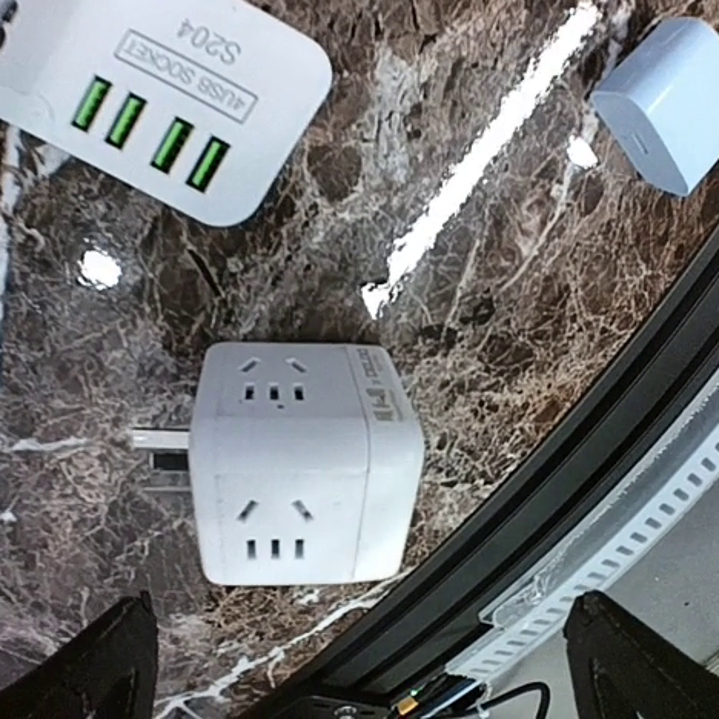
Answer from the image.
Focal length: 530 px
Query: If the arm is centered on the white cube adapter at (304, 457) and needs to be centered on the white power strip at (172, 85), does it move left or right in the camera view?
Result: Left
Query: Which horizontal direction in the image must a gripper holding the white cube adapter go to deliver it to the white power strip, right or left?
Result: Left
Query: With y pointing up, when moving the mouse from the white cube adapter to the white power strip, is the vertical offset negative or positive?
Result: Positive
